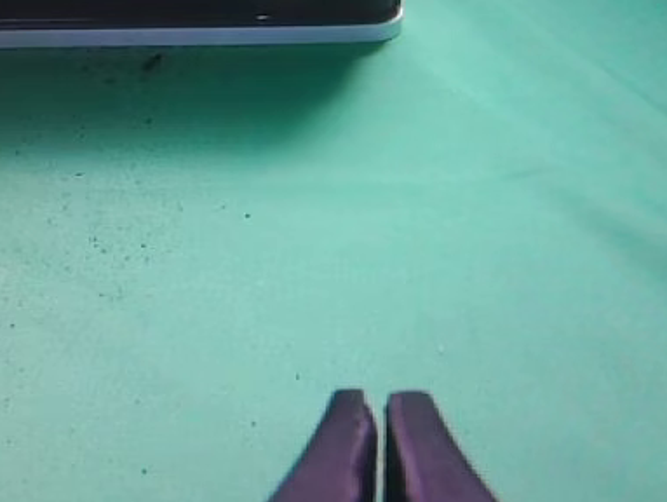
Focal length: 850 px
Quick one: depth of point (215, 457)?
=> 27.4 centimetres
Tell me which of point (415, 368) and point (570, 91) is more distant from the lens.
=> point (570, 91)
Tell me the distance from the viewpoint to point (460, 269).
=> 33.0 centimetres
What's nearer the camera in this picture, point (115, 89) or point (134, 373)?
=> point (134, 373)
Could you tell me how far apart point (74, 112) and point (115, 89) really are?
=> 2.7 centimetres
